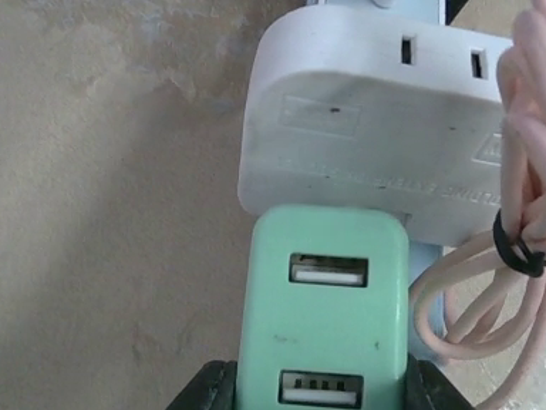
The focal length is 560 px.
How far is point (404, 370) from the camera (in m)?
0.084
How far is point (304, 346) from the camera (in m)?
0.083
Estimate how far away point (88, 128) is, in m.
0.187
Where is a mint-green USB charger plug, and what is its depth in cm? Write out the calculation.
Position in the image: (322, 356)
Edges: (242, 334), (405, 343)
Size in pixels = sqrt((405 - 242)^2 + (343 - 334)^2) = 163 px
Actual size ≈ 2.5 cm
Depth = focal length * actual size / size in pixels = 560 * 2.5 / 163 = 8.6 cm
